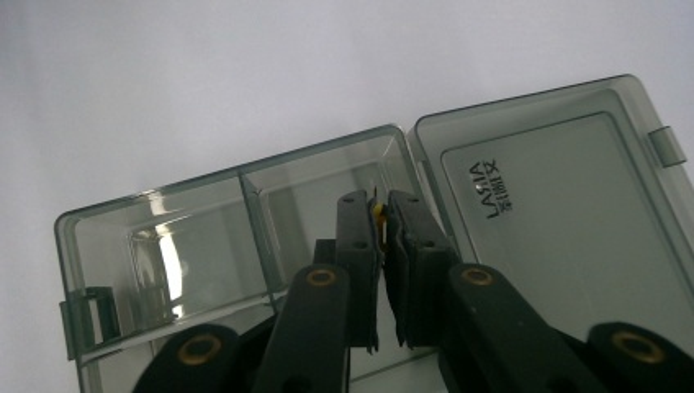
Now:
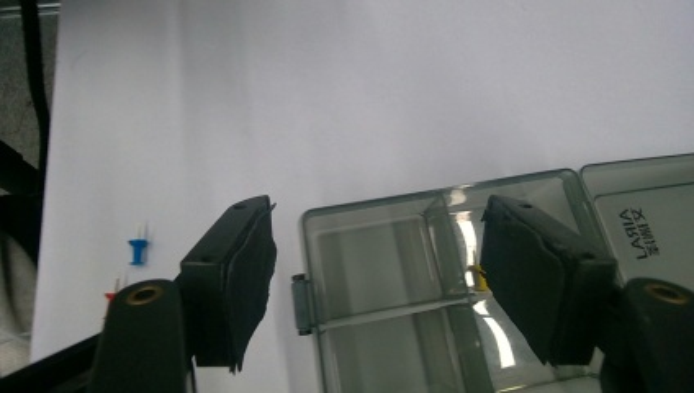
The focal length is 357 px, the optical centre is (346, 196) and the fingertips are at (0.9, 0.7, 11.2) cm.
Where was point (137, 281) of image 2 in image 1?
out of view
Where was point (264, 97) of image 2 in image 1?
[55, 68]
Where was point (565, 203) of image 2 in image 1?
[406, 164]
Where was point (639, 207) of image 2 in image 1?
[492, 158]
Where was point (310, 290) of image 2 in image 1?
[81, 310]
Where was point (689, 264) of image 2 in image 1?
[546, 215]
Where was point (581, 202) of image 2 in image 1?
[417, 162]
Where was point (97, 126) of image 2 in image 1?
out of view
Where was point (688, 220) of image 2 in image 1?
[547, 166]
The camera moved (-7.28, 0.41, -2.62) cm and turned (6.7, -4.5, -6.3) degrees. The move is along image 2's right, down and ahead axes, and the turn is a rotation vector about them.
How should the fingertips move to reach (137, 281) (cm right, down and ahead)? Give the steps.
Same point in image 1: out of view, so can't triangulate
Depth by eye: about 18.6 cm
Right of the camera = (x - centre x) * depth / focal length = (137 - 346) * 18.6 / 357 = -10.9 cm
Down from the camera = (y - centre y) * depth / focal length = (281 - 196) * 18.6 / 357 = 4.4 cm
Offset = (right, down, depth) - fingertips = (-10.9, 4.4, 18.6) - (0.9, 0.7, 11.2) = (-11.8, 3.7, 7.4) cm
Is that point where the fingertips would close? no
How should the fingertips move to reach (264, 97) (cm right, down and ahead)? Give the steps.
Same point in image 1: (55, 68)
Lens distortion: small
Corrected for the turn = (55, 68) rotated by (-6.7, 4.5, 6.3) degrees = (120, 92)
Disparity in x = 120 - 264 = -144 px
Pixels from centre = 120 - 346 = -226 px
Depth = (focal length * move right - pixels from centre * move ahead) / disparity = (357 * (-7.28) - (-226) * (-2.62)) / (-144) = (-2598.96 - 592.12) / (-144) = -3191.08 / (-144) = 22.2 cm
Right of the camera = (x - centre x) * depth / focal length = (264 - 346) * 22.2 / 357 = -5.1 cm
Down from the camera = (y - centre y) * depth / focal length = (97 - 196) * 22.2 / 357 = -6.2 cm
Offset = (right, down, depth) - fingertips = (-5.1, -6.2, 22.2) - (0.9, 0.7, 11.2) = (-6.0, -6.9, 11.0) cm
Is that point where the fingertips would close? no
